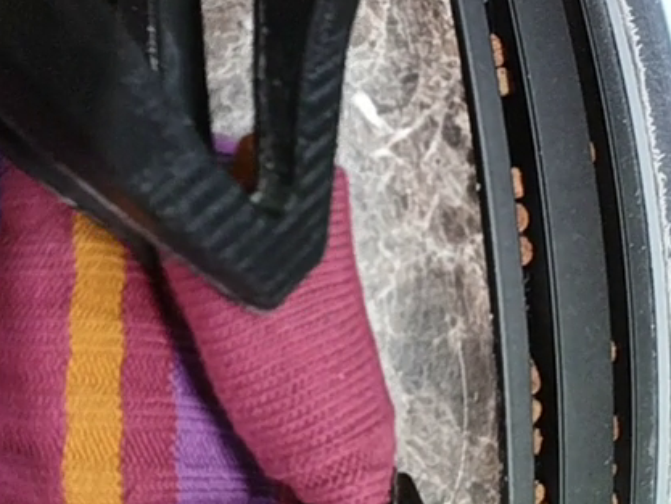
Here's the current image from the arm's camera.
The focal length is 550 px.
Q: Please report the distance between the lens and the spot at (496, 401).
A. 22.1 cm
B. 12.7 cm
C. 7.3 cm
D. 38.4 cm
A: B.
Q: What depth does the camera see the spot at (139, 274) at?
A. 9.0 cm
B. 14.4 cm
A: A.
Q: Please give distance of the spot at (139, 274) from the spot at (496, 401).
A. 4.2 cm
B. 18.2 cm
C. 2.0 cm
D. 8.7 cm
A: D.
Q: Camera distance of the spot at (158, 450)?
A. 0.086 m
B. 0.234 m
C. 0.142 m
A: A.
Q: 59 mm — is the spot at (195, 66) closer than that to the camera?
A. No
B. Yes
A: A.
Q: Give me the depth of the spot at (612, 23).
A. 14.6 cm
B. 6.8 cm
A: A.
